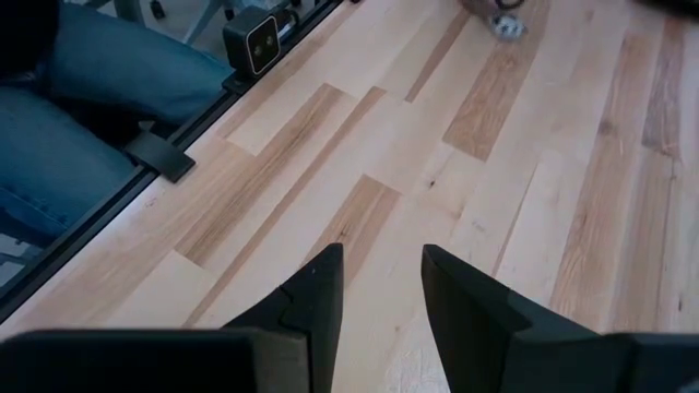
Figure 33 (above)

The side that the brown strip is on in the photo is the right.
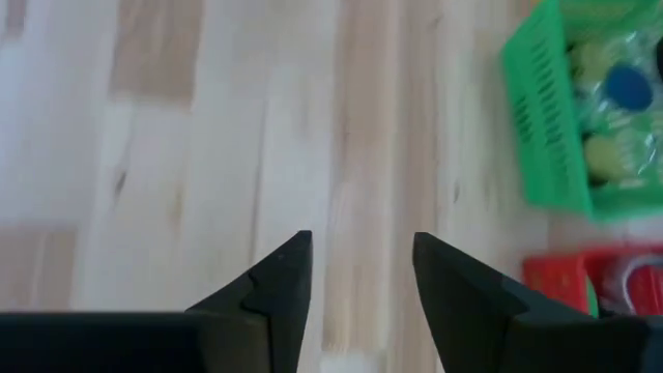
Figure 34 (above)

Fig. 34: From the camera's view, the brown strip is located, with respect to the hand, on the left.
